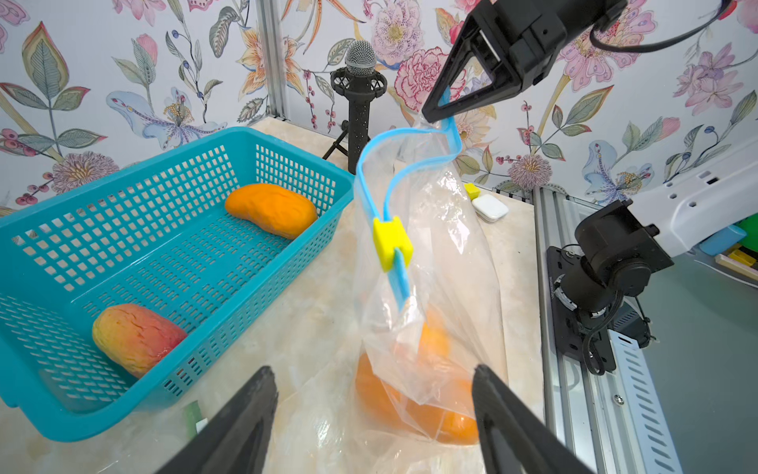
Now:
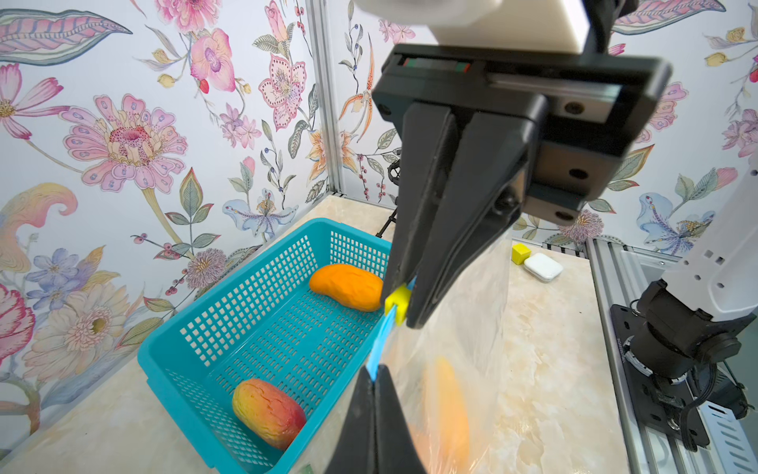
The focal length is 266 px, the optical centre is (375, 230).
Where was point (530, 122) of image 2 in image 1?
moved
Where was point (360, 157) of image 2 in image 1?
[307, 73]
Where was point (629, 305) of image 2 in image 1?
[564, 247]
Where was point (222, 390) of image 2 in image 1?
[89, 320]
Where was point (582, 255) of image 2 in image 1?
[527, 201]
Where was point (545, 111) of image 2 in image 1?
out of view
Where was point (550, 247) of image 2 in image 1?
[499, 192]
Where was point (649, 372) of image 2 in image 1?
[574, 307]
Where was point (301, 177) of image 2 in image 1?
[231, 86]
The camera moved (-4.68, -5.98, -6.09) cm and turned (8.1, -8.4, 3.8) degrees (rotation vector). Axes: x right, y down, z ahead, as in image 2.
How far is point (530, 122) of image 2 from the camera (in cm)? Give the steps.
Match in image 1: it moved, so can't triangulate
Estimated depth ≈ 8.3 cm
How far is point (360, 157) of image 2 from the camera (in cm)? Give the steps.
Match in image 1: (307, 73)
Lens distortion: small, but non-square pixels can throw off triangulation
Estimated depth ≈ 83.7 cm
